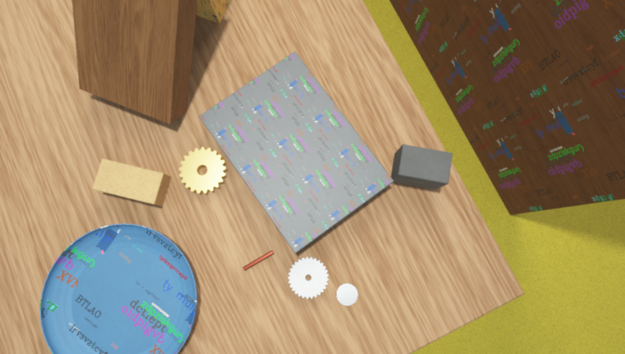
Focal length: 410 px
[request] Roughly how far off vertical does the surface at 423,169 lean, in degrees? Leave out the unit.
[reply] 90
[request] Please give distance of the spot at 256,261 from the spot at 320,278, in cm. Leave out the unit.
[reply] 8
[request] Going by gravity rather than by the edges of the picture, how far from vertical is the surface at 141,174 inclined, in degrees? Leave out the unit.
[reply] 90
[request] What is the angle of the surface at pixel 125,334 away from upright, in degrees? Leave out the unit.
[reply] 90
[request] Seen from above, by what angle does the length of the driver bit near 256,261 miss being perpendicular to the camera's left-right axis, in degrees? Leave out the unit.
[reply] 60
